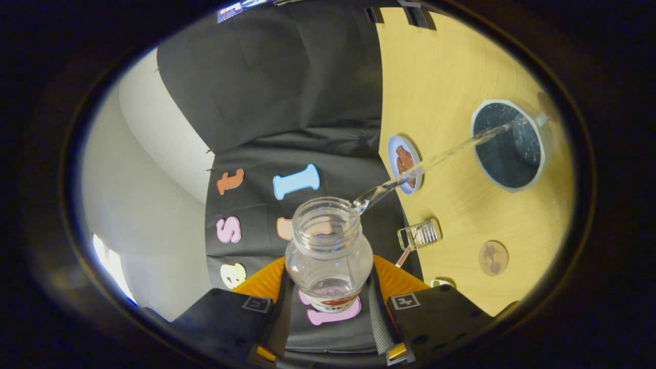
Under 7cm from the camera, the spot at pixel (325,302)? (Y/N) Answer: N
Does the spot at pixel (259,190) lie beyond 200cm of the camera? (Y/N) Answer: N
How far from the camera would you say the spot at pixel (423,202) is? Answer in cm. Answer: Around 44cm.
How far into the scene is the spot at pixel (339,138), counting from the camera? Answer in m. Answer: Around 1.05m.
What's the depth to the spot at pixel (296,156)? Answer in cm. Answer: 105cm.
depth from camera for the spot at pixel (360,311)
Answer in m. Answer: Its depth is about 0.57m.
